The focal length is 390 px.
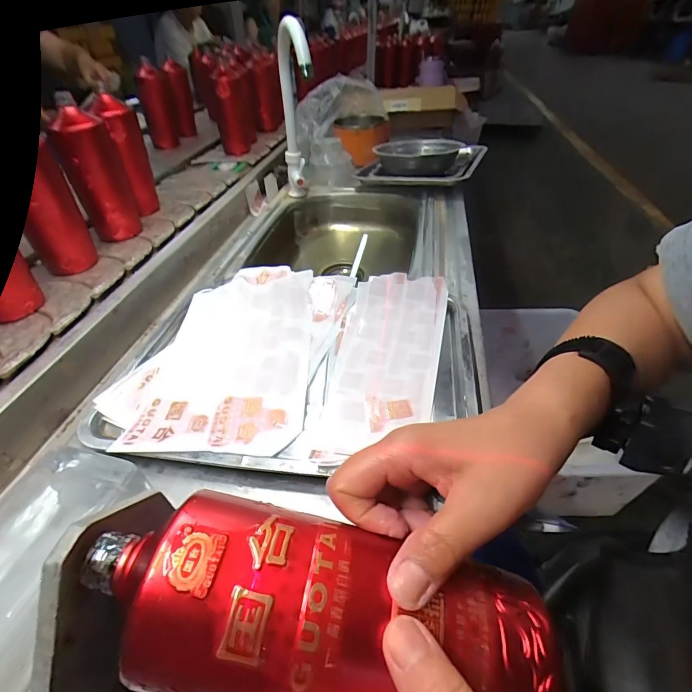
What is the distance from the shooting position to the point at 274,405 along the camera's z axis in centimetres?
40.7

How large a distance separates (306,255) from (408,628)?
804 millimetres

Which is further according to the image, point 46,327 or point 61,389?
point 46,327

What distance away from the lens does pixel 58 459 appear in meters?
0.325

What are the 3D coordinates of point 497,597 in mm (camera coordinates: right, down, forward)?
(70, 116, 179)

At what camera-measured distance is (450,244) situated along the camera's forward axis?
686mm

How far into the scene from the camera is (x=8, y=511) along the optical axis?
29.2 centimetres

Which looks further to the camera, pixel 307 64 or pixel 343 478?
pixel 307 64

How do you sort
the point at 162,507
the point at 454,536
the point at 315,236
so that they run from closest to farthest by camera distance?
the point at 454,536 → the point at 162,507 → the point at 315,236

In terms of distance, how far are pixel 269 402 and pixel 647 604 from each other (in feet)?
1.097

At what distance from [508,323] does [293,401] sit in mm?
1029

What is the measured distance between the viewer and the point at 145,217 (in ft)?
2.483

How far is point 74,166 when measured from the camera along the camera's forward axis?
1.982 feet

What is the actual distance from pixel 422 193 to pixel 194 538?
84.5 cm

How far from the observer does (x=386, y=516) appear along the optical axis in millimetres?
199

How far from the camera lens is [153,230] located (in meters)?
0.711

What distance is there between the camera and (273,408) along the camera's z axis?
1.328 ft

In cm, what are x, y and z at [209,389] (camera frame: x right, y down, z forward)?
(-15.0, 4.8, 42.8)

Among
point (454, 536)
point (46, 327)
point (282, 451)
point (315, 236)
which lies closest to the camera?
point (454, 536)

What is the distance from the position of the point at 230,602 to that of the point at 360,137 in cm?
107.3

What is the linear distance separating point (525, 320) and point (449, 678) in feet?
4.104

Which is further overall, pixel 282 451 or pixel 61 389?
pixel 61 389

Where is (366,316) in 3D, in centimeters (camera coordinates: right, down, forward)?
(2.6, -3.8, 50.6)
